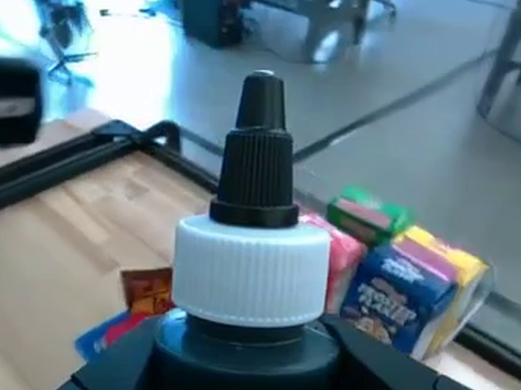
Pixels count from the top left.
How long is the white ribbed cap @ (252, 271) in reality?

~1.1 inches

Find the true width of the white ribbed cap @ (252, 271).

~0.6 inches

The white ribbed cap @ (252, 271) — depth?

~3.2 inches

